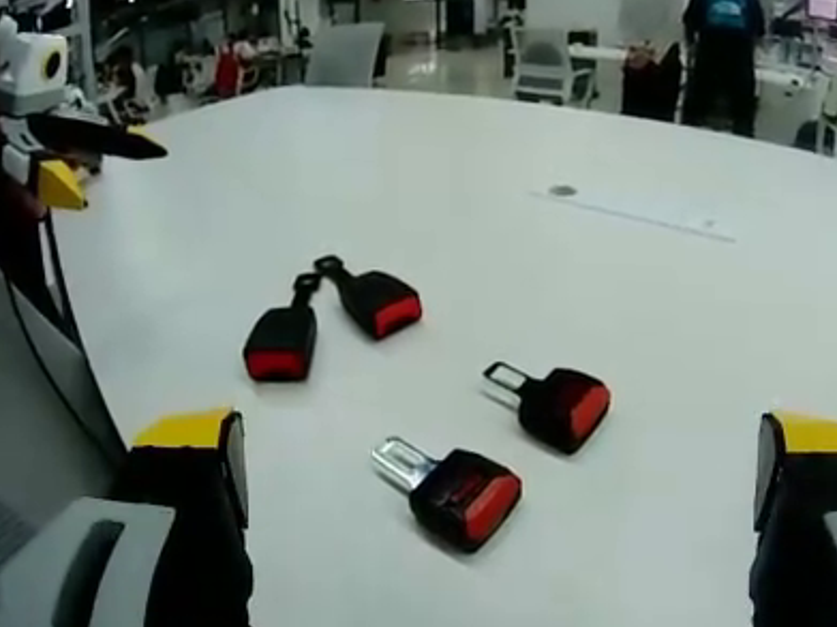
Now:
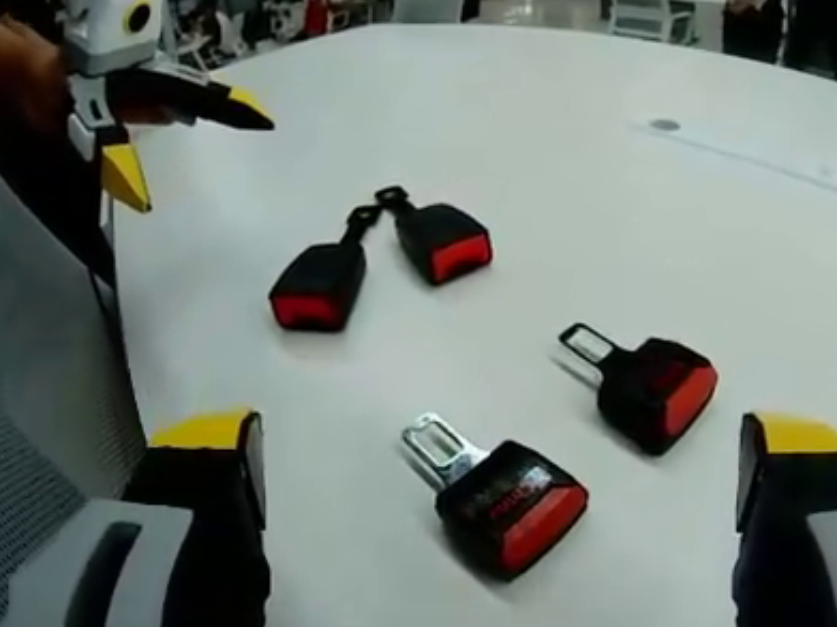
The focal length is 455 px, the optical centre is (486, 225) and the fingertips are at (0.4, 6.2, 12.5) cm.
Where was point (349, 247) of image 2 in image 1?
[301, 309]
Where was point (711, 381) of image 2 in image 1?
[606, 397]
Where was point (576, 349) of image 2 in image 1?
[498, 381]
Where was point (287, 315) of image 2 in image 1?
[259, 369]
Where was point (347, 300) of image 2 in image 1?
[307, 354]
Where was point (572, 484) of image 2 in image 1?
[510, 475]
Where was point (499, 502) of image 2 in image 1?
[457, 490]
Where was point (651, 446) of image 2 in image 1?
[564, 447]
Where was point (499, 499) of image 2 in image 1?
[457, 488]
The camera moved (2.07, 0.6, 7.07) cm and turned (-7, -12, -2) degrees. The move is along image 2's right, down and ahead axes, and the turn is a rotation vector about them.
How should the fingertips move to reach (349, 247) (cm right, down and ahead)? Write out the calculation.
Match in image 1: (301, 309)
Lens distortion: too large to triangulate
Depth by eye ~ 32.0 cm
Right of the camera ~ -9.9 cm
Down from the camera ~ 1.6 cm
From the fingertips = (right, down, depth) - fingertips = (-9.9, 1.6, 32.0) - (0.4, 6.2, 12.5) = (-10.3, -4.6, 19.5) cm
Between the fingers? no
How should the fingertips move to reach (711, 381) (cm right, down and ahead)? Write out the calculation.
Match in image 1: (606, 397)
Lens distortion: too large to triangulate
Depth by eye ~ 19.6 cm
Right of the camera ~ 11.2 cm
Down from the camera ~ 7.8 cm
From the fingertips = (right, down, depth) - fingertips = (11.2, 7.8, 19.6) - (0.4, 6.2, 12.5) = (10.8, 1.6, 7.1) cm
Between the fingers? no
